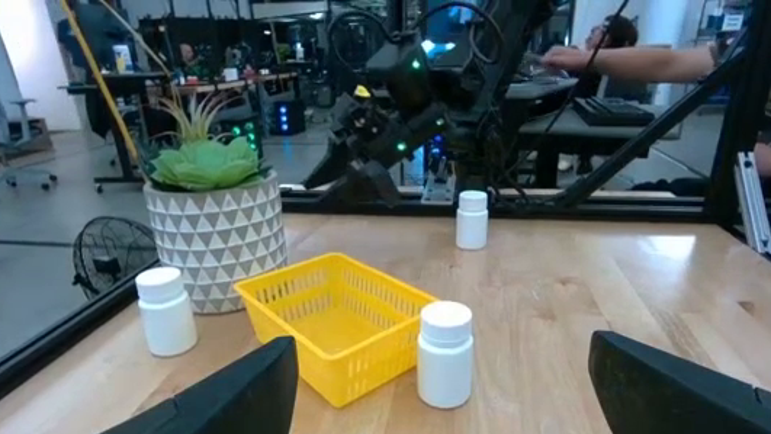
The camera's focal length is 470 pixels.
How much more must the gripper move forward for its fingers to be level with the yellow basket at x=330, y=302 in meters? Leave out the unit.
0.34
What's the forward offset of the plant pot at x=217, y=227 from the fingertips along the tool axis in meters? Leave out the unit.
0.33
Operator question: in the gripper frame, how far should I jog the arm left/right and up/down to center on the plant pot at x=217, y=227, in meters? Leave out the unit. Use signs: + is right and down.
[-0.18, 0.06]
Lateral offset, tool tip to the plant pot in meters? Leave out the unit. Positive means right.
-0.18
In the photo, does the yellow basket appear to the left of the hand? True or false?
true
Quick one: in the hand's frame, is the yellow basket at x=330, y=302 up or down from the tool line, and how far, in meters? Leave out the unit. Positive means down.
0.14
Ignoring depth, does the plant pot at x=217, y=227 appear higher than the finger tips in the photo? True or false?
true
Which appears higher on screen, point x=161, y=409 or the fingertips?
the fingertips
